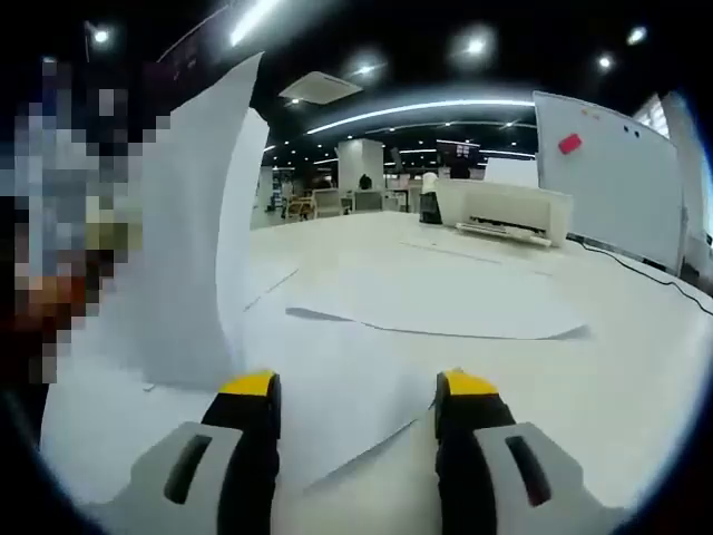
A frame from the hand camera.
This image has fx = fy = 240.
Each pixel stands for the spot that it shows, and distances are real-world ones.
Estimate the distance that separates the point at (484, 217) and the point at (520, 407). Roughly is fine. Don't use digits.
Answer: twenty-six inches
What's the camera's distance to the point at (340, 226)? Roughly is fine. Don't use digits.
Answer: twenty-seven inches
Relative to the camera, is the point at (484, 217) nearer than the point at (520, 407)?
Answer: no
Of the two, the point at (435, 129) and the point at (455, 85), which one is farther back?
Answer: the point at (435, 129)
